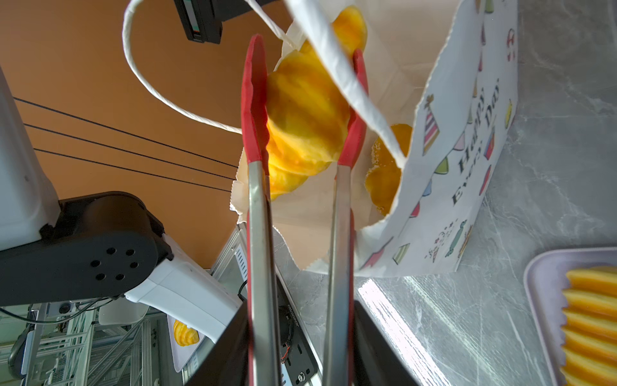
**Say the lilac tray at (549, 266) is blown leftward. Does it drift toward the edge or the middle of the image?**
the middle

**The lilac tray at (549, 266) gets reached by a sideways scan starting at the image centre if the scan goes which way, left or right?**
right

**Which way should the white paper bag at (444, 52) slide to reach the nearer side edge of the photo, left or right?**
right

